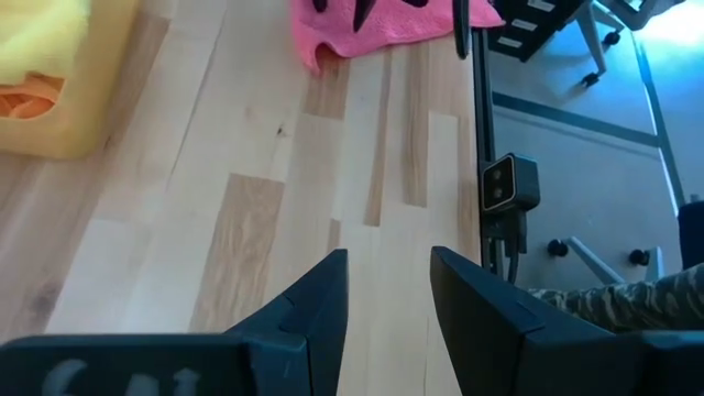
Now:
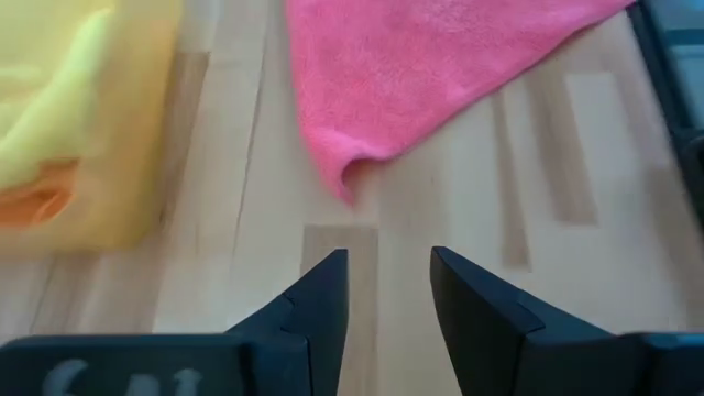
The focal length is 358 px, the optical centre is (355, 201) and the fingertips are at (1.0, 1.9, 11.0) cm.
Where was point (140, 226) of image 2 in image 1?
[85, 146]
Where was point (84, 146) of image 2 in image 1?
[69, 70]
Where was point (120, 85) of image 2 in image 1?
[98, 29]
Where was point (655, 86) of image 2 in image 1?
[476, 128]
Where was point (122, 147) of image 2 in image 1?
[92, 78]
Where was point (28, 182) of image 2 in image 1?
[10, 84]
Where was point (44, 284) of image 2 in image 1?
out of view
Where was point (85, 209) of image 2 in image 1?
[56, 119]
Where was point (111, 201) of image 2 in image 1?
[78, 118]
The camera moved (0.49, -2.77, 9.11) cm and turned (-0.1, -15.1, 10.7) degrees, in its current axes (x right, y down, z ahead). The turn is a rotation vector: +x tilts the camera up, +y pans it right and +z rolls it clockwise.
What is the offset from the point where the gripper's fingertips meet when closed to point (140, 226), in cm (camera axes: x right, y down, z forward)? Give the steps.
In image 1: (85, 146)
Lens distortion: small
With the camera's turn undone = (85, 146) rotated by (0.1, 15.1, -10.7) degrees = (206, 189)
Shift in x = 206 - 140 = 66 px
Pixels from centre = 206 - 355 = -149 px
Depth = (focal length · move right - pixels from centre · move ahead) / shift = (358 · 0.49 - (-149) · 9.11) / 66 = (175.42 - (-1357.39)) / 66 = 1532.81 / 66 = 23.2 cm
Right of the camera ≈ -14.1 cm
Down from the camera ≈ 1.6 cm
Offset = (right, down, depth) - fingertips = (-14.1, 1.6, 23.2) - (1.0, 1.9, 11.0) = (-15.1, -0.3, 12.2) cm
Between the fingers? no
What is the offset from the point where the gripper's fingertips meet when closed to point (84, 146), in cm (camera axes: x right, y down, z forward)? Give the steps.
In image 1: (69, 70)
Lens distortion: small
With the camera's turn undone = (69, 70) rotated by (0.1, 15.1, -10.7) degrees = (183, 128)
Shift in x = 183 - 84 = 99 px
Pixels from centre = 183 - 355 = -172 px
Depth = (focal length · move right - pixels from centre · move ahead) / shift = (358 · 0.49 - (-172) · 9.11) / 99 = (175.42 - (-1566.92)) / 99 = 1742.34 / 99 = 17.6 cm
Right of the camera ≈ -13.5 cm
Down from the camera ≈ -2.7 cm
Offset = (right, down, depth) - fingertips = (-13.5, -2.7, 17.6) - (1.0, 1.9, 11.0) = (-14.5, -4.6, 6.6) cm
Between the fingers? no
